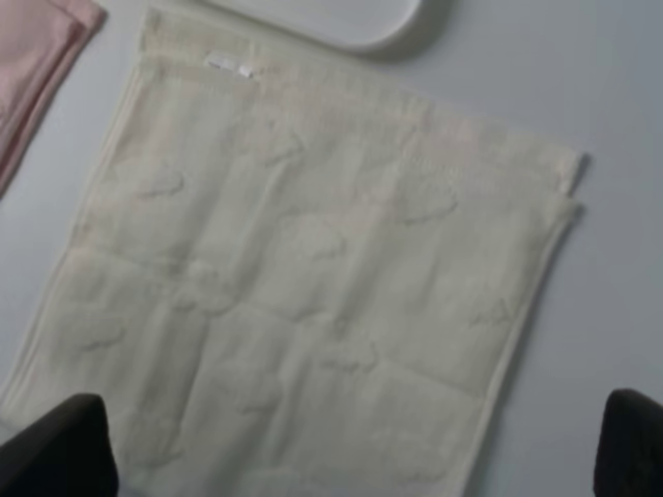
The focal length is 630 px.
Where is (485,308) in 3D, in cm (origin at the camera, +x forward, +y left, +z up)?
(32.2, -7.7, -2.9)

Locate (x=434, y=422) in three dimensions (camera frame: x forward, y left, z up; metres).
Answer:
(0.322, -0.051, -0.087)

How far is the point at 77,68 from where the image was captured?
1.184 ft

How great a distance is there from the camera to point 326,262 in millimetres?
334

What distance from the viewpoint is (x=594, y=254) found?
1.051 ft

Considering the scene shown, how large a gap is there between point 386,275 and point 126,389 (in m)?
0.153

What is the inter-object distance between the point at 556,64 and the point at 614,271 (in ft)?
0.360

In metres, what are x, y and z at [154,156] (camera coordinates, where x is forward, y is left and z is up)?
(0.351, 0.099, 0.052)

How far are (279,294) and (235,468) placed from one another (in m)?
0.093

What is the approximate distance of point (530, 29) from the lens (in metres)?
0.330

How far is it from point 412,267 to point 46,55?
23.6 centimetres

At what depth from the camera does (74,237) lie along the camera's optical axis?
0.355m

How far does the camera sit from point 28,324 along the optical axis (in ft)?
1.167

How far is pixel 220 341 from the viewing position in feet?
1.107

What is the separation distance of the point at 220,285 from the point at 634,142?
22.6 centimetres

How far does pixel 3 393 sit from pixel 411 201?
0.817 ft

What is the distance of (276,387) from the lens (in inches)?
13.05

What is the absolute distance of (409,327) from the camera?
32.6 centimetres
